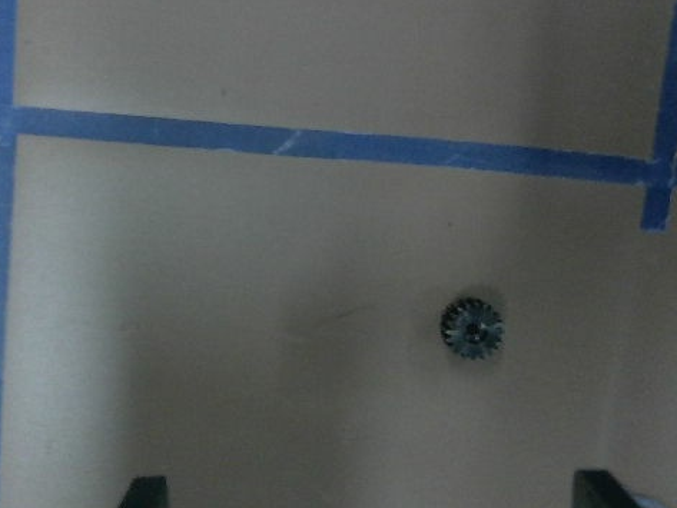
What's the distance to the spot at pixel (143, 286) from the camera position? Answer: approx. 245 millimeters
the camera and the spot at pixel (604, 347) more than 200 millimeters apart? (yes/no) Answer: yes
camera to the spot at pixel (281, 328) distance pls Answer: approx. 250 millimeters
